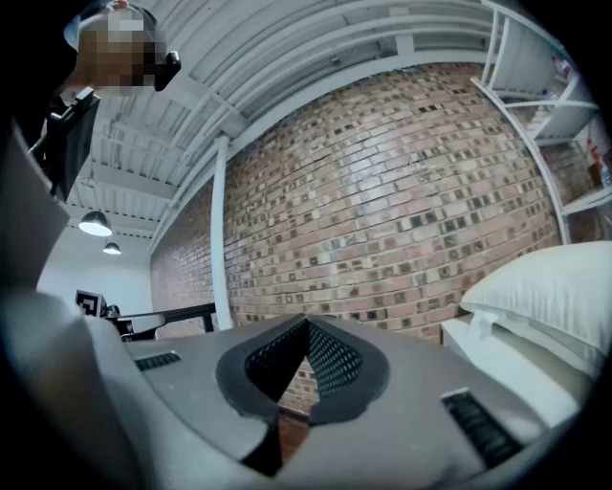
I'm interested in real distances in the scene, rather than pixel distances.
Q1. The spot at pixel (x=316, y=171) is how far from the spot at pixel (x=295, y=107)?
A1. ~740 mm

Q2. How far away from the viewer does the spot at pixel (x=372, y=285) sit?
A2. ~631 mm

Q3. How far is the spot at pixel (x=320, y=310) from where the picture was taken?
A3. ~713 mm

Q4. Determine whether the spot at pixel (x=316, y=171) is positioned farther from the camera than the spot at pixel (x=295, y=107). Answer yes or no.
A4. no

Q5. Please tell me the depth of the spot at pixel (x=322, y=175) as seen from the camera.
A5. ~793 mm

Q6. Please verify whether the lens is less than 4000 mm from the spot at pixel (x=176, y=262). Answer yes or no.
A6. yes

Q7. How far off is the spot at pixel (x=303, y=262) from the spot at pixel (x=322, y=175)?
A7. ~511 mm

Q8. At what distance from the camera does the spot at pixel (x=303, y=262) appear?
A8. ~781 mm

